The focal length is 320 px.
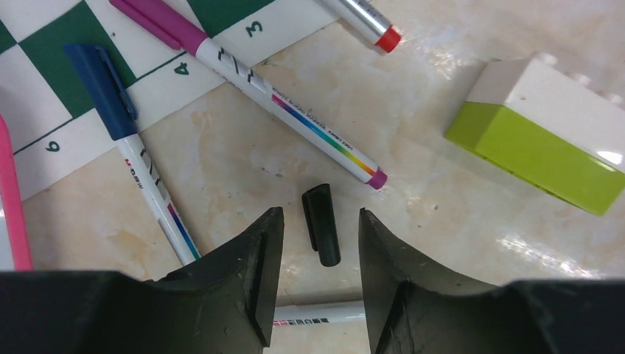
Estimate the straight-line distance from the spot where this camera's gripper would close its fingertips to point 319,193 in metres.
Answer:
0.012

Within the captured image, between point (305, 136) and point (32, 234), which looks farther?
point (32, 234)

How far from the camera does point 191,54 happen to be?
0.134 m

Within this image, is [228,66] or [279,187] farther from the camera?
[279,187]

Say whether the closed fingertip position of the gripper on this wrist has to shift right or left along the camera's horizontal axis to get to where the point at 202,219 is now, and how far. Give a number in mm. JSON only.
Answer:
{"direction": "left", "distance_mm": 59}

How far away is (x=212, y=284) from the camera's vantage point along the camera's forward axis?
0.218 ft

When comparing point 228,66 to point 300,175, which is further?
point 300,175

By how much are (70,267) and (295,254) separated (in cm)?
12.2

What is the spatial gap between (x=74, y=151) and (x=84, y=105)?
24 millimetres

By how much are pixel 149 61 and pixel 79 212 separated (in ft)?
0.281

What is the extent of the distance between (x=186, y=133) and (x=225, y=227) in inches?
1.98

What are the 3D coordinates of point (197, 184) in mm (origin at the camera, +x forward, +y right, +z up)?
(157, -59, -3)

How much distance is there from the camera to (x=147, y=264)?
0.554 ft

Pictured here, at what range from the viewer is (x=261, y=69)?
14.2 cm

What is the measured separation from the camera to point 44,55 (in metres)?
0.139

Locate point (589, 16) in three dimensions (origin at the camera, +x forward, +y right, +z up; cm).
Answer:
(13.8, 11.9, 7.0)

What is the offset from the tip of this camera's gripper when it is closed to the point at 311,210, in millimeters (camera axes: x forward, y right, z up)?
(5, -3, 3)

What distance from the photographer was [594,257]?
171 mm

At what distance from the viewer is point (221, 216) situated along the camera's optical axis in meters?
0.162

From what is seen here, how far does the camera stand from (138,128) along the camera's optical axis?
0.483 feet

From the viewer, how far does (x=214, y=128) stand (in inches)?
5.88

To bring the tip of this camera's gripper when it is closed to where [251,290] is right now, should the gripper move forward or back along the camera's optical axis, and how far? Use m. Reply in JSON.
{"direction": "back", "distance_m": 0.068}

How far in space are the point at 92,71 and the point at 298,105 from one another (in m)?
0.087

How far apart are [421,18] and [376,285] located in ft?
0.375

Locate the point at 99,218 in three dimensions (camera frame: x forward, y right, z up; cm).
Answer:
(16.1, -11.2, -2.1)
